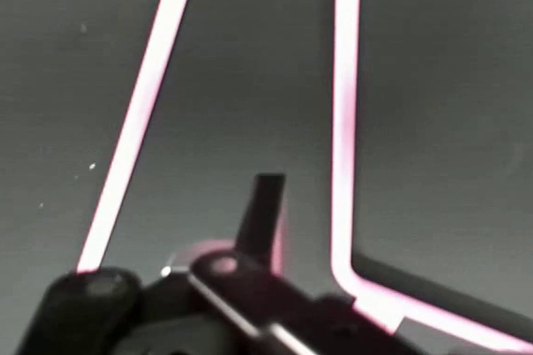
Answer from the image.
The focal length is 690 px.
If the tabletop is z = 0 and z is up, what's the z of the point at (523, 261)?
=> Approximately 0.000 m.
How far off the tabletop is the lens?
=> Approximately 0.213 m.
